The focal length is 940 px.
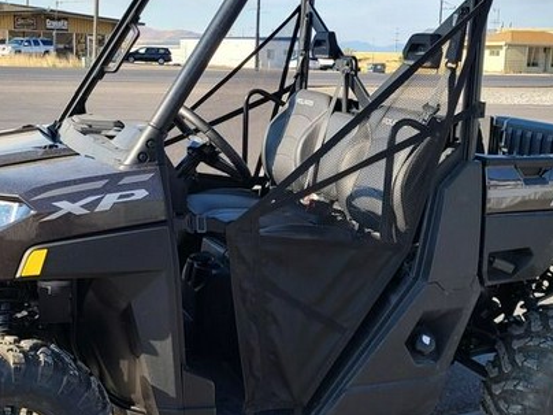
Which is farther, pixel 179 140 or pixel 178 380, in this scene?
pixel 179 140

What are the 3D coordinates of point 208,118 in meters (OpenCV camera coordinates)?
(-0.30, -0.39, 4.14)

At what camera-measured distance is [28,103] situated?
70.9 ft

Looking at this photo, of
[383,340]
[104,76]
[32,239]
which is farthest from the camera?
[104,76]

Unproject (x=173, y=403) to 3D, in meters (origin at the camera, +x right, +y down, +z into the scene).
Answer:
(-0.34, 0.65, 3.08)

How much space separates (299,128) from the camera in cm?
430

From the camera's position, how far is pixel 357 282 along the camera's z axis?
3415mm

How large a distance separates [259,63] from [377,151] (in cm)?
103

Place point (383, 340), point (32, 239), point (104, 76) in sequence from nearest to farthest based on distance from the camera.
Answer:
point (32, 239)
point (383, 340)
point (104, 76)

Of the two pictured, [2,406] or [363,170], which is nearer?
[2,406]

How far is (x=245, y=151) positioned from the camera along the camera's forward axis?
4360 mm

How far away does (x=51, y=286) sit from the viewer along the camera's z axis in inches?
125

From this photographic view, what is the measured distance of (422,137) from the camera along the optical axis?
3.44 meters

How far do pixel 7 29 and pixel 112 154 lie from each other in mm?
77368

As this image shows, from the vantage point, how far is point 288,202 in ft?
10.7

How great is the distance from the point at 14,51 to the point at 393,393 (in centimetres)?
5939

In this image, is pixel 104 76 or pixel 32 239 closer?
pixel 32 239

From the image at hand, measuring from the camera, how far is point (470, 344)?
158 inches

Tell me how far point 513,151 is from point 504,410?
1.84 meters

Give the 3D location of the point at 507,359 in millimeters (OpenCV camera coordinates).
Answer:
(902, 596, 3701)

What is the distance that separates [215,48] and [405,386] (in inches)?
55.2

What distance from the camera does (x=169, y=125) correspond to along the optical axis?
3.05 m

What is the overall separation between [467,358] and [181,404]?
1.44 metres
